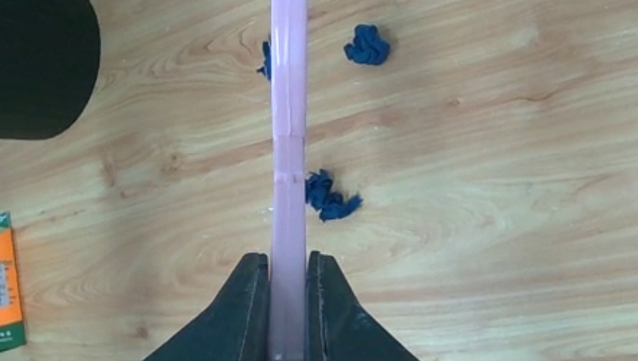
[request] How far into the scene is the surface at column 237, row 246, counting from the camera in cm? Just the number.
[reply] 55.5
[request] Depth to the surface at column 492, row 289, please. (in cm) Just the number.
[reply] 44.4
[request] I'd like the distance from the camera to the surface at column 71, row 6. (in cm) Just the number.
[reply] 63.3
